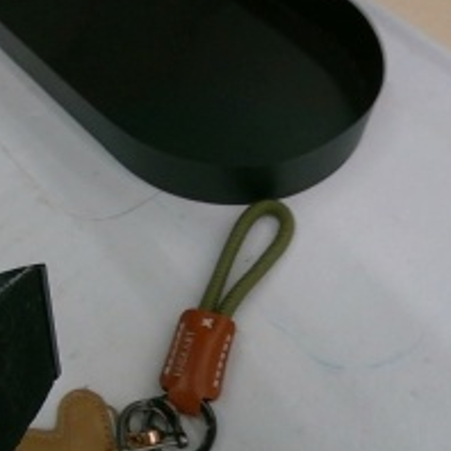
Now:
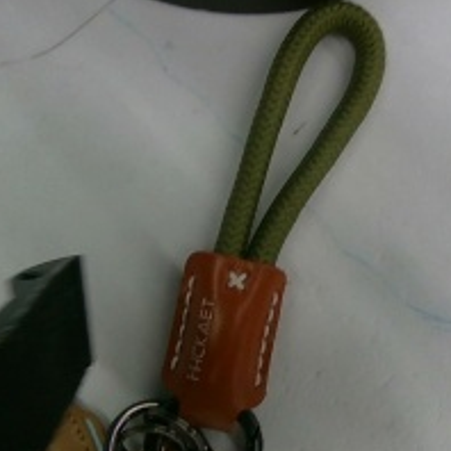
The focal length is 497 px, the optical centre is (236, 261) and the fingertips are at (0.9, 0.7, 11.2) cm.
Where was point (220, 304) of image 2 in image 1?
[196, 335]
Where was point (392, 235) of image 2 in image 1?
[301, 316]
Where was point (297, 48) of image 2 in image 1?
[246, 218]
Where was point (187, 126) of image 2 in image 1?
[188, 255]
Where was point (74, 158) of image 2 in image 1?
[123, 267]
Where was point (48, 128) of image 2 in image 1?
[112, 251]
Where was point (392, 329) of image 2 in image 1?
[301, 369]
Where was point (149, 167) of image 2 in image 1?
[164, 273]
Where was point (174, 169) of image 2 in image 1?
[178, 275]
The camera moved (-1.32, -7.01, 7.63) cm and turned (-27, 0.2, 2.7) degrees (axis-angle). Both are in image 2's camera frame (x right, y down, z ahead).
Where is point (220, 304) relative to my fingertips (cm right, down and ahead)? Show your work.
Match in image 1: (196, 335)
Lens distortion: small
Corrected for the turn = (196, 335) rotated by (27, -0.2, -2.7) degrees = (190, 96)
Disparity in y = 96 - 304 = -208 px
Pixels from centre = 96 - 261 = -165 px
Depth = (focal length · move down - pixels from centre · move ahead) / disparity = (497 · (-7.01) - (-165) · 7.63) / (-208) = (-3483.97 - (-1258.95)) / (-208) = -2225.02 / (-208) = 10.7 cm
Right of the camera = (x - centre x) · depth / focal length = (220 - 236) · 10.7 / 497 = -0.3 cm
Down from the camera = (y - centre y) · depth / focal length = (304 - 261) · 10.7 / 497 = 0.9 cm
Offset = (right, down, depth) - fingertips = (-0.3, 0.9, 10.7) - (0.9, 0.7, 11.2) = (-1.2, 0.2, -0.5) cm
Between the fingers? yes
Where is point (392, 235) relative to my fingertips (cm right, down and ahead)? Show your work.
Match in image 1: (301, 316)
Lens distortion: small
Corrected for the turn = (301, 316) rotated by (27, -0.2, -2.7) degrees = (300, 70)
Disparity in y = 70 - 235 = -165 px
Pixels from centre = 70 - 261 = -191 px
Depth = (focal length · move down - pixels from centre · move ahead) / disparity = (497 · (-7.01) - (-191) · 7.63) / (-165) = (-3483.97 - (-1457.33)) / (-165) = -2026.64 / (-165) = 12.3 cm
Right of the camera = (x - centre x) · depth / focal length = (392 - 236) · 12.3 / 497 = 3.9 cm
Down from the camera = (y - centre y) · depth / focal length = (235 - 261) · 12.3 / 497 = -0.6 cm
Offset = (right, down, depth) - fingertips = (3.9, -0.6, 12.3) - (0.9, 0.7, 11.2) = (3.0, -1.3, 1.1) cm
Between the fingers? maybe
